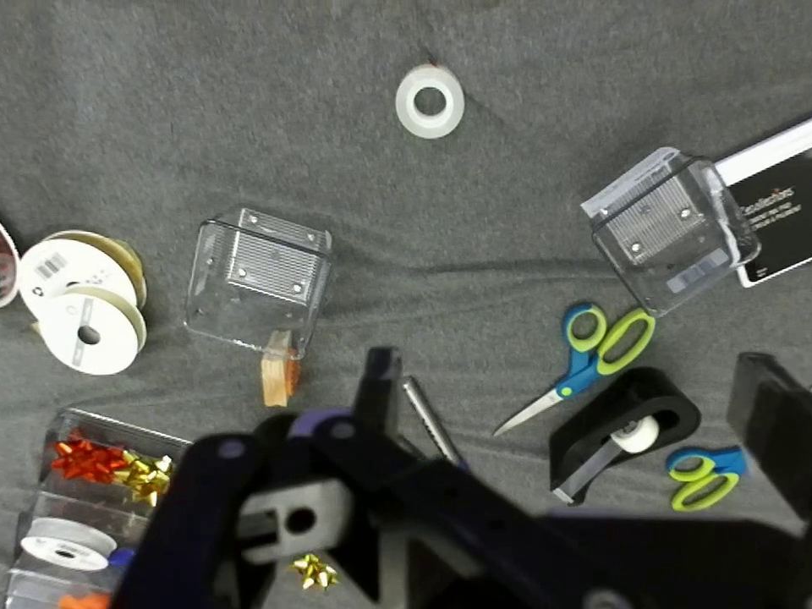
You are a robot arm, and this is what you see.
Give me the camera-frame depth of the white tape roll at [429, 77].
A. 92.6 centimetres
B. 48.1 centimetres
B. 48.1 centimetres
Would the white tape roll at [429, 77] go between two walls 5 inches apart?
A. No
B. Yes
B. Yes
